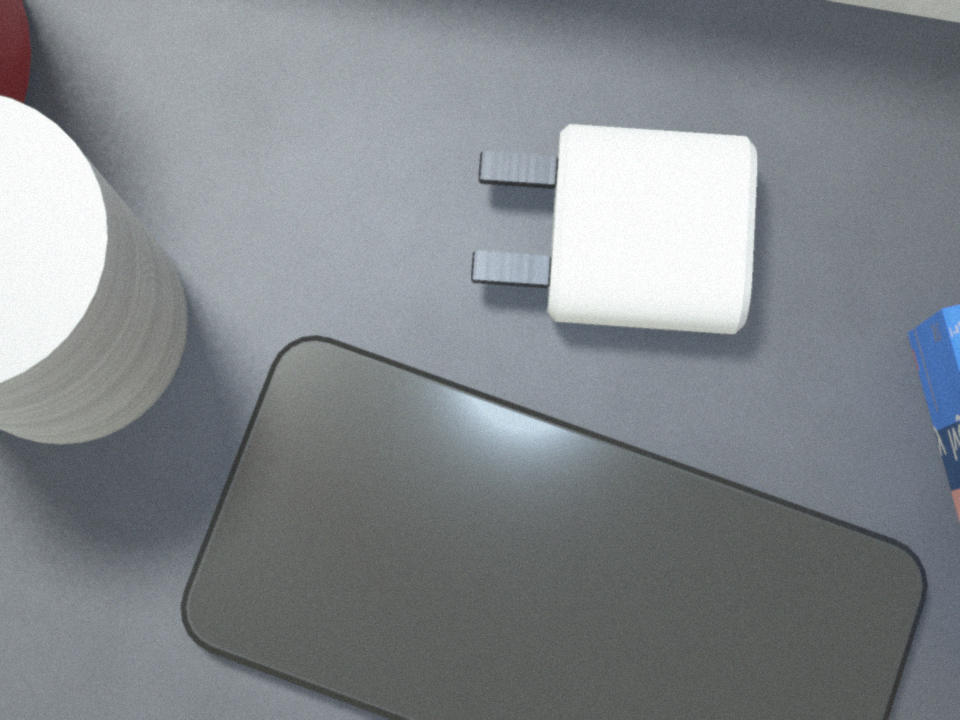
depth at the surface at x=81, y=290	11.1 inches.
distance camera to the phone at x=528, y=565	13.5 inches.
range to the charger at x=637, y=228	13.4 inches.
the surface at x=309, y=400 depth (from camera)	13.7 inches.
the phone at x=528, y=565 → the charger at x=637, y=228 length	2.9 inches.
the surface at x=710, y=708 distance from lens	13.3 inches.
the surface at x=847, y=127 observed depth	14.4 inches.
